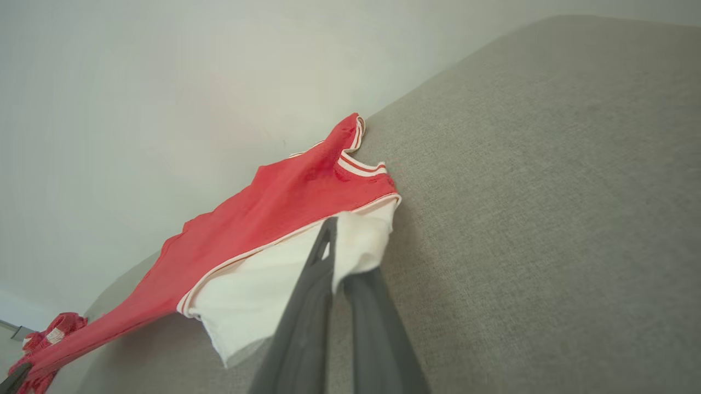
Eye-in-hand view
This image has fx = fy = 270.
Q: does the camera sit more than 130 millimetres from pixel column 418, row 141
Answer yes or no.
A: yes
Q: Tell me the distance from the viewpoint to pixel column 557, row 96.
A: 21.3 centimetres
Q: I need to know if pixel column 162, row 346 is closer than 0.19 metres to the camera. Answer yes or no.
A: no
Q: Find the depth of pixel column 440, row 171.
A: 22.3 centimetres
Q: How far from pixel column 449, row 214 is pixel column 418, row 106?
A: 19.5 centimetres
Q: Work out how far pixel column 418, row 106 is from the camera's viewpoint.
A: 33.0 centimetres
